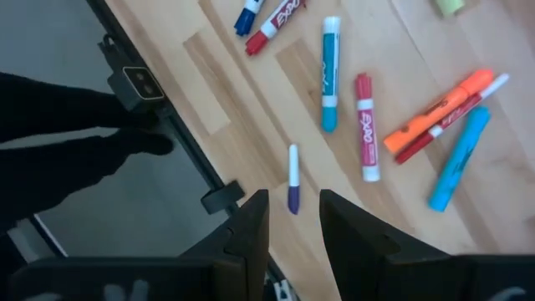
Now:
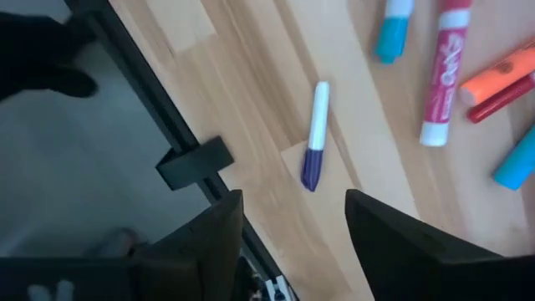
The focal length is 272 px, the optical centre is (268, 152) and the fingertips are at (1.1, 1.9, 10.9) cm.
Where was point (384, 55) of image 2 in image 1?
[326, 128]
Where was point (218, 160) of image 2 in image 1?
[236, 194]
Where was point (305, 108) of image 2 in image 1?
[285, 161]
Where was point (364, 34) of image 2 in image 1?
[316, 116]
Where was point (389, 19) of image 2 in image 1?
[325, 108]
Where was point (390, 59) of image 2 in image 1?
[330, 130]
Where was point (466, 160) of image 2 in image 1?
[404, 190]
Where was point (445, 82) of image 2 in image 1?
[367, 140]
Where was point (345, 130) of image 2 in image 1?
[313, 173]
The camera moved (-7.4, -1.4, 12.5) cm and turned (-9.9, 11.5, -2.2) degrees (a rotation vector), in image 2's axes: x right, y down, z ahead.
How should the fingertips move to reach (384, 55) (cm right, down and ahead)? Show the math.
Match in image 1: (326, 128)
Lens distortion: small
With the camera's turn undone = (326, 128) rotated by (9.9, -11.5, 2.2) degrees = (273, 82)
Disparity in x = 273 - 384 = -111 px
Pixels from centre = 273 - 268 = 5 px
Depth = (focal length × move right - pixels from centre × move ahead) / disparity = (272 × (-7.4) - 5 × 12.5) / (-111) = (-2012.8 - 62.5) / (-111) = -2075.3 / (-111) = 18.7 cm
Right of the camera = (x - centre x) × depth / focal length = (384 - 268) × 18.7 / 272 = 8.0 cm
Down from the camera = (y - centre y) × depth / focal length = (55 - 152) × 18.7 / 272 = -6.7 cm
Offset = (right, down, depth) - fingertips = (8.0, -6.7, 18.7) - (1.1, 1.9, 10.9) = (6.9, -8.6, 7.8) cm
Is that point where the fingertips would close? no
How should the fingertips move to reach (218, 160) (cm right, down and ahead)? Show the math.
Match in image 1: (236, 194)
Lens distortion: small
With the camera's turn undone = (236, 194) rotated by (9.9, -11.5, 2.2) degrees = (178, 145)
Disparity in x = 178 - 218 = -40 px
Pixels from centre = 178 - 268 = -90 px
Depth = (focal length × move right - pixels from centre × move ahead) / disparity = (272 × (-7.4) - (-90) × 12.5) / (-40) = (-2012.8 - (-1125)) / (-40) = -887.8 / (-40) = 22.2 cm
Right of the camera = (x - centre x) × depth / focal length = (218 - 268) × 22.2 / 272 = -4.1 cm
Down from the camera = (y - centre y) × depth / focal length = (160 - 152) × 22.2 / 272 = 0.7 cm
Offset = (right, down, depth) - fingertips = (-4.1, 0.7, 22.2) - (1.1, 1.9, 10.9) = (-5.2, -1.2, 11.3) cm
Is that point where the fingertips would close? no
